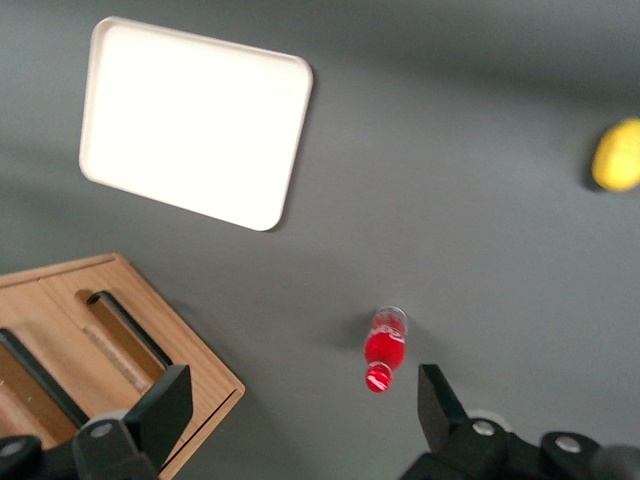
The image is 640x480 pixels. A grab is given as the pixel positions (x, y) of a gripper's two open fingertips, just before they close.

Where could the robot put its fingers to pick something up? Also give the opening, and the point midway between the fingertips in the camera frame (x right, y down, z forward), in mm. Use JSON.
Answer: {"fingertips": [[357, 362], [402, 377]], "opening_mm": 55, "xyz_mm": [65, 153, 455]}

